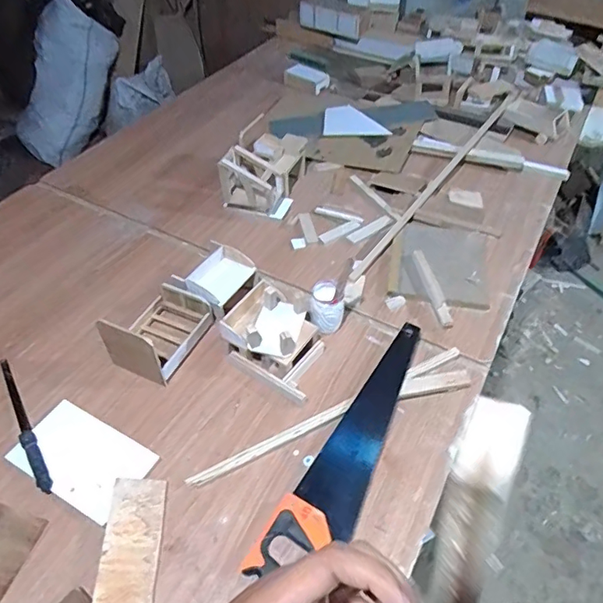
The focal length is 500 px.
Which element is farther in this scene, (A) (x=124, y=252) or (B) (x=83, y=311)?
(A) (x=124, y=252)

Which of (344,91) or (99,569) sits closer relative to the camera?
(99,569)

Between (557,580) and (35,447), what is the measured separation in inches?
51.89

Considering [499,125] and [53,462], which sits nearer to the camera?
[53,462]

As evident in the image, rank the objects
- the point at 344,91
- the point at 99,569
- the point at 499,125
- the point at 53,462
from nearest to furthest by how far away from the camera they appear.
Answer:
the point at 99,569, the point at 53,462, the point at 499,125, the point at 344,91

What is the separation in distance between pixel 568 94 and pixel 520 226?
63.4 centimetres

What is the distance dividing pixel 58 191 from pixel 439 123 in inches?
42.32

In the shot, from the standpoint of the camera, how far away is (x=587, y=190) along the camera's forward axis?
2375 mm

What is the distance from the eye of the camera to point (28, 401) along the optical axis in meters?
0.846

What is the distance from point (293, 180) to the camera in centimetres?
132.2

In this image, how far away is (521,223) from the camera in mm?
1203

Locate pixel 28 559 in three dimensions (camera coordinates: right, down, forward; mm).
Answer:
(-372, 352, 678)

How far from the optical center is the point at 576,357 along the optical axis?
1846 mm

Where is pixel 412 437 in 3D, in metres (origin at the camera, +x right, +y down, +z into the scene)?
(0.183, 0.225, 0.821)

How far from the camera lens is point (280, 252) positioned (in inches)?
44.22

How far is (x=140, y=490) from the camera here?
0.736 metres

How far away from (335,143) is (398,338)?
719mm

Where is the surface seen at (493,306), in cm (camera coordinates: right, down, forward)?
(39.1, 1.0, 101.3)

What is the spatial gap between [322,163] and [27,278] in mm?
770

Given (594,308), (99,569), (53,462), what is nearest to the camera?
(99,569)

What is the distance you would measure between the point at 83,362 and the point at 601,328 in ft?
6.171

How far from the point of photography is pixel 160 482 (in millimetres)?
752

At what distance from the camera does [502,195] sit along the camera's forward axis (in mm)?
1288
